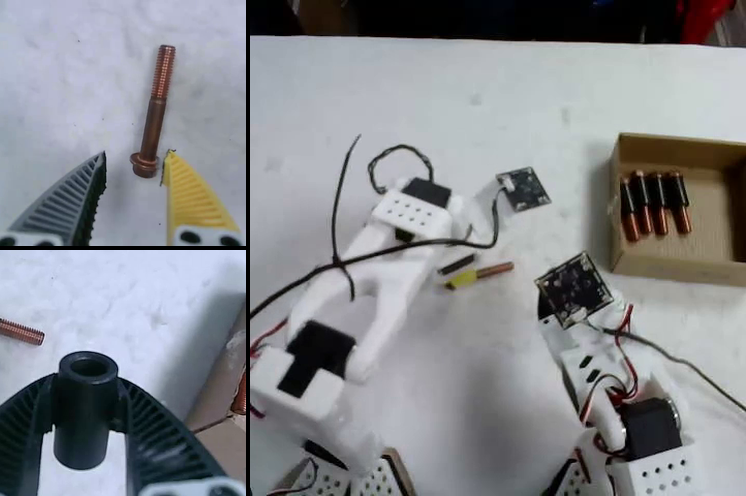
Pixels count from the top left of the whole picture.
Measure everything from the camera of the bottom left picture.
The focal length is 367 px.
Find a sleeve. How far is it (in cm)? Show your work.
Pixel: (83, 417)
Edge pixels: (89, 352), (89, 469)
Size in the image = 469 - 352 = 117 px
Physical size ≈ 4.1 cm
Depth = focal length * physical size / size in the image = 367 * 4.1 / 117 = 12.9 cm
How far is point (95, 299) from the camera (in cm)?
25.4
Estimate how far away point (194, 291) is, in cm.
28.2
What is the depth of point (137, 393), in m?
0.120
